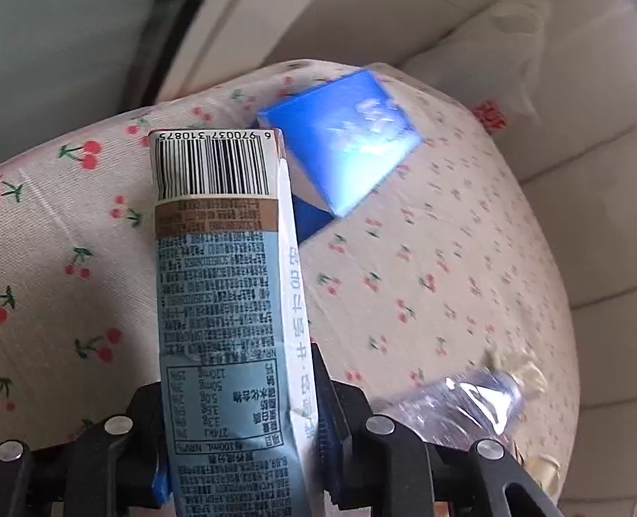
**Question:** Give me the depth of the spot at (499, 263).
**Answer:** Its depth is about 338 mm.

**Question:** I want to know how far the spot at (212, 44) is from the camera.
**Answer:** The spot at (212, 44) sits about 164 mm away.

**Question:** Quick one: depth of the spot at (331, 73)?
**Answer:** It's about 236 mm away.

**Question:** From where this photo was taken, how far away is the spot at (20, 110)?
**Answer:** It's 131 mm away.

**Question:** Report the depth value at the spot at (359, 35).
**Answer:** 514 mm or so.

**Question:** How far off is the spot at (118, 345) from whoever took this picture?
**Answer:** It's 118 mm away.

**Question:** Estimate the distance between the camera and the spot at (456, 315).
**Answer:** About 262 mm from the camera.

